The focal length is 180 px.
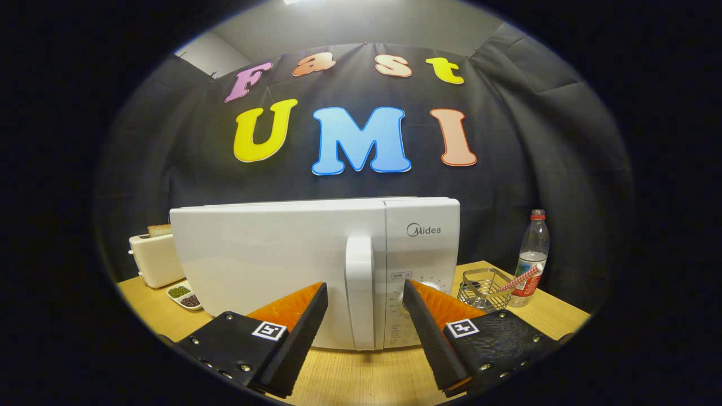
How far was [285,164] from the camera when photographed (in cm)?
59.8

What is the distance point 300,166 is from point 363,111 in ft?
1.097

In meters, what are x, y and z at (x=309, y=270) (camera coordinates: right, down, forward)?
(-0.052, 0.062, 0.154)

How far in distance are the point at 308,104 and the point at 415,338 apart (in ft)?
2.805

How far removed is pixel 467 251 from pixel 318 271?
619 mm

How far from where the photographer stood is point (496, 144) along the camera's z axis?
1.970ft

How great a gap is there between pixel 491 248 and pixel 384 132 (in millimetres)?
654

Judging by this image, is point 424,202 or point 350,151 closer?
point 424,202

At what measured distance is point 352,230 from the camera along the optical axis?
0.152 meters

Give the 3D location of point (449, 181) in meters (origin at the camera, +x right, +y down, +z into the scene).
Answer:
(0.294, -0.119, 0.608)

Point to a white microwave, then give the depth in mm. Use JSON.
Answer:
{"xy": [282, 259], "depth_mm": 153}

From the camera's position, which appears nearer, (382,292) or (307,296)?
(307,296)

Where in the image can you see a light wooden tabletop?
(361, 378)

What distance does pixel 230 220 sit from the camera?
14.8cm

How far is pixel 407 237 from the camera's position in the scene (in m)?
0.152

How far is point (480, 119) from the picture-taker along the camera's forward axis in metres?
0.616

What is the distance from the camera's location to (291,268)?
154 mm

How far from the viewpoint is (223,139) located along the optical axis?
58.4 centimetres

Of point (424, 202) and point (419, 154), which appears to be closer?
point (424, 202)
